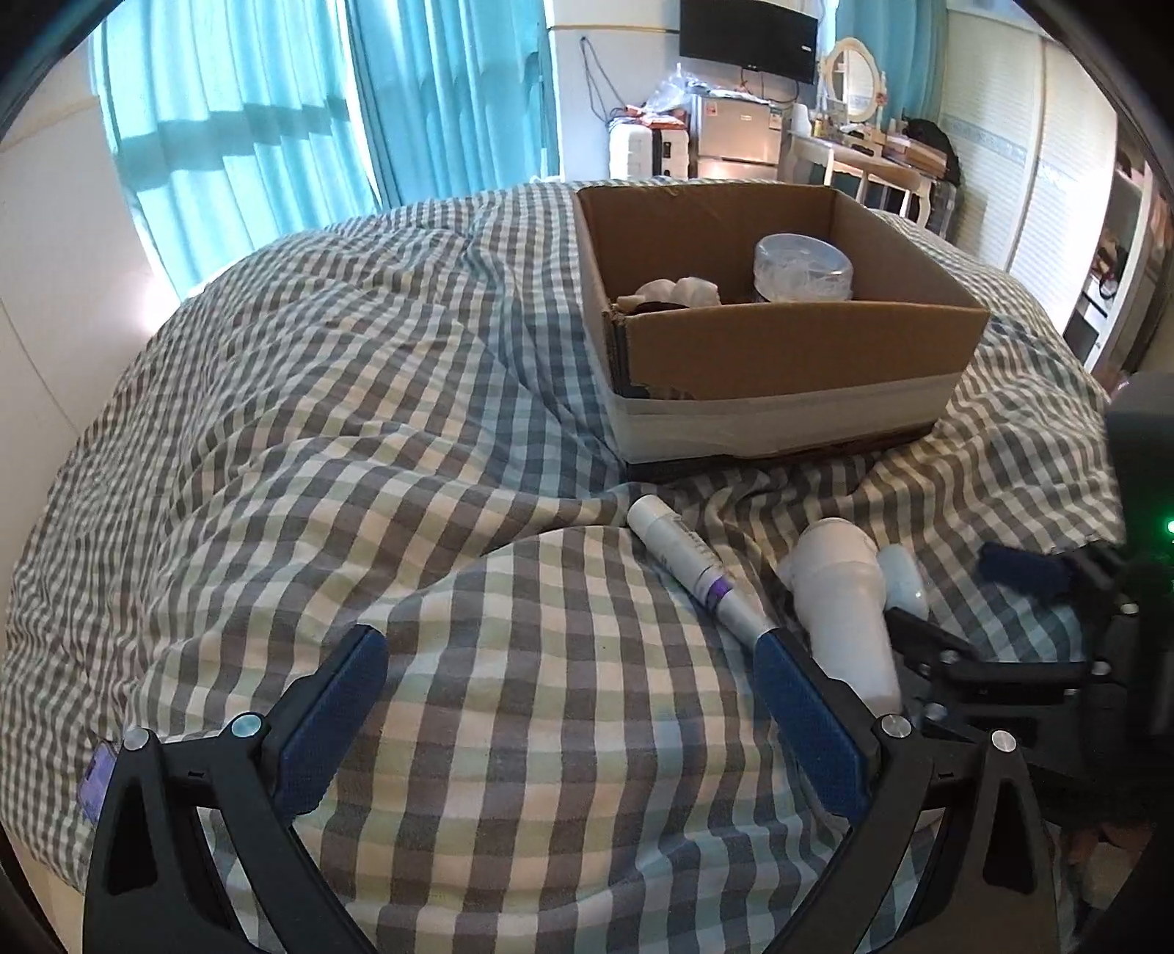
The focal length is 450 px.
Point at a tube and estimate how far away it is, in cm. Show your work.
Location: (679, 562)
Edge pixels: (682, 586), (714, 554)
Span in pixels = √((714 - 682)² + (586 - 554)²) = 45 px
True span ≈ 1.9 cm
Depth = focal length · true span / span in pixels = 450 · 1.9 / 45 = 19.0 cm
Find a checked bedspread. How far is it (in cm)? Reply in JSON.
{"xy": [331, 441], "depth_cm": 18.2}
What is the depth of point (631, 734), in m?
0.12
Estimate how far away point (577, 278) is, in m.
0.37
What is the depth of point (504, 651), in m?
0.13
